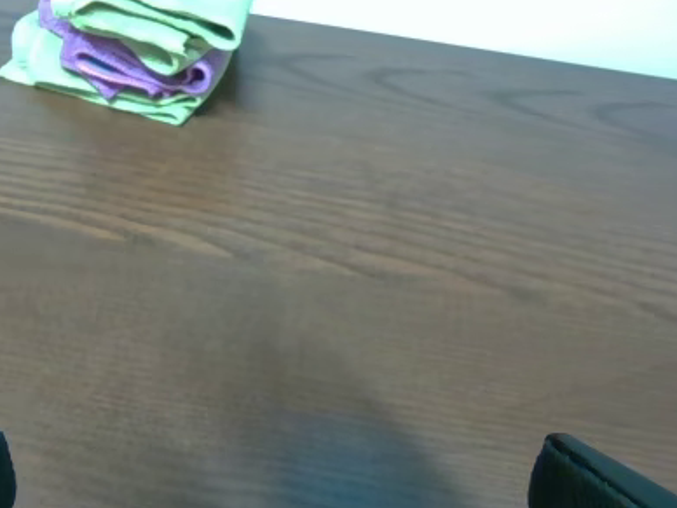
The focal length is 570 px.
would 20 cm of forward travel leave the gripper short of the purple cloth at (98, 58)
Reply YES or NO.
YES.
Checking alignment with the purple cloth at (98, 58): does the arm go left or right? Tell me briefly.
Left, no doubt.
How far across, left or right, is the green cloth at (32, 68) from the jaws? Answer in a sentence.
It's 17.5 cm left.
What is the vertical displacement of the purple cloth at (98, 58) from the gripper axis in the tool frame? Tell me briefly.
Just 2.6 cm up.
